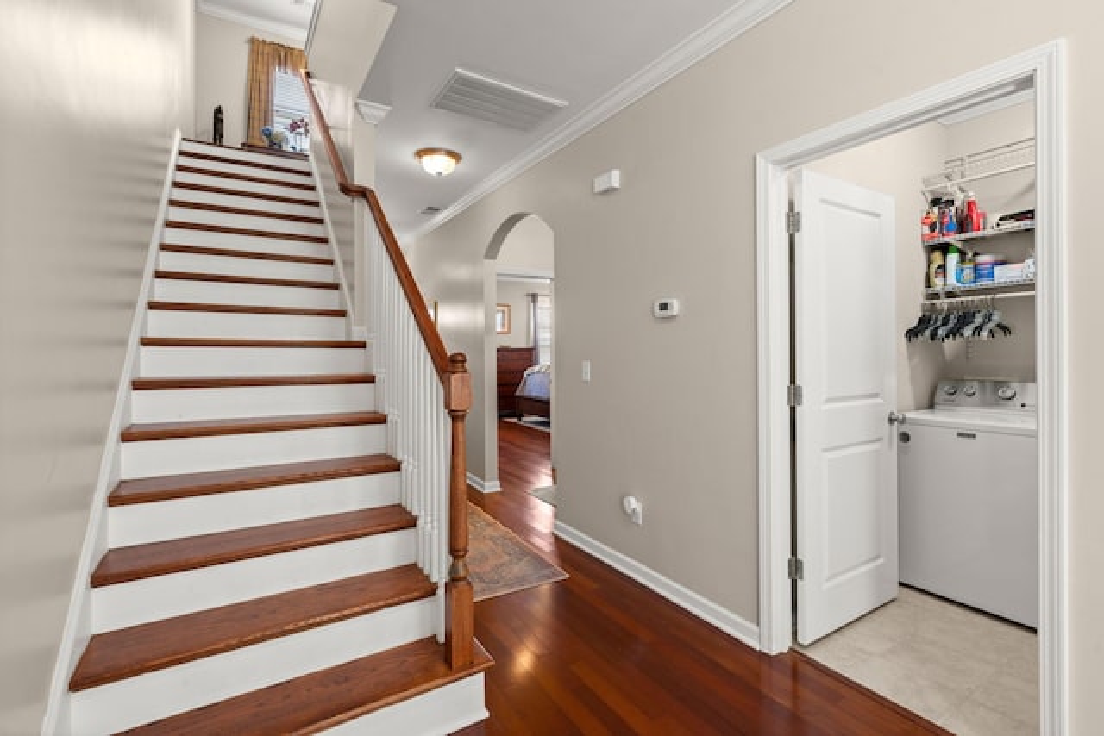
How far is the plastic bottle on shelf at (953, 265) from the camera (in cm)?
288.5
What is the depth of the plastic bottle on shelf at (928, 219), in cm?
300.0
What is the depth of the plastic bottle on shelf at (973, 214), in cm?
285.2
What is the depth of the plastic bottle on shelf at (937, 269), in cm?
296.5
